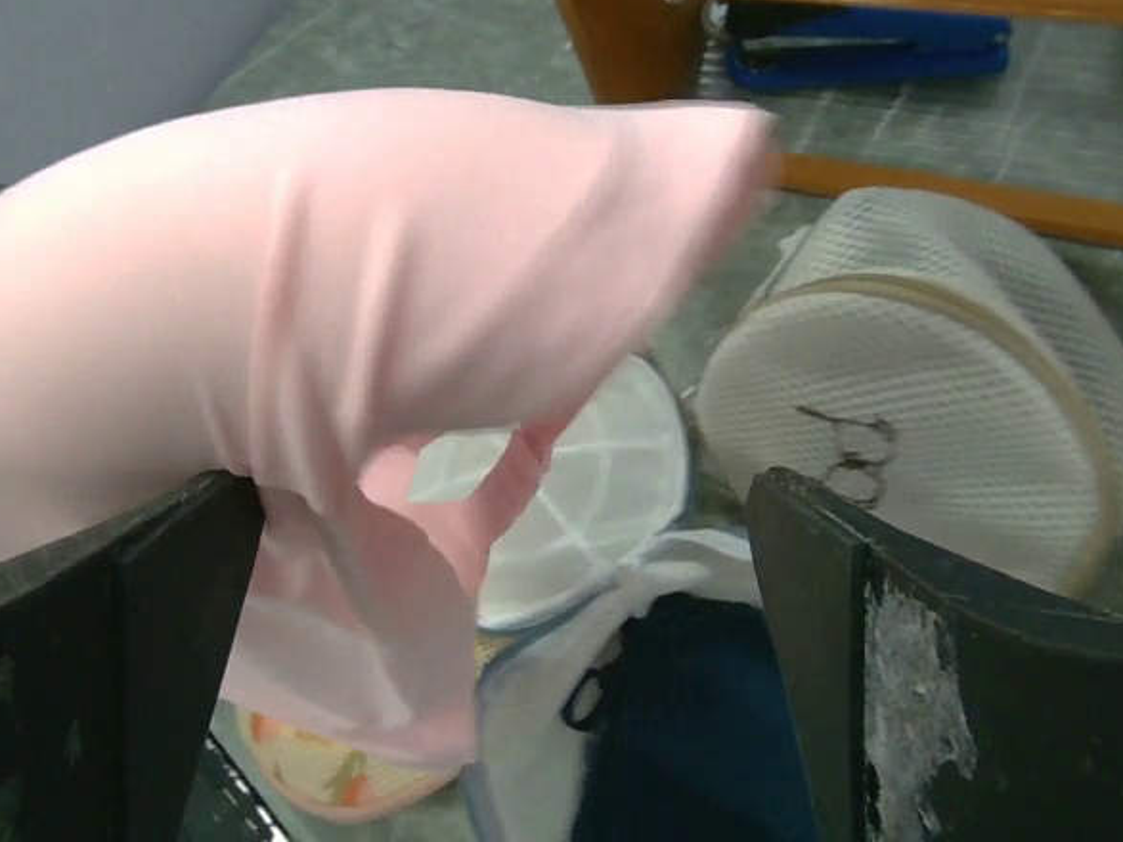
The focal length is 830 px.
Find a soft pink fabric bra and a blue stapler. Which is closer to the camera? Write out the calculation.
Soft pink fabric bra: at (314, 278), depth: about 12.3 cm
Blue stapler: at (804, 46), depth: about 48.0 cm
Depths: 12.3 < 48.0
Closer to the camera: soft pink fabric bra
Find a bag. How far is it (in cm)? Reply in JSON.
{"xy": [923, 374], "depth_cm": 29.0}
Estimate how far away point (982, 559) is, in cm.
31.7
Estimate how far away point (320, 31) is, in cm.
68.9
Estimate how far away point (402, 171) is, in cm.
12.5
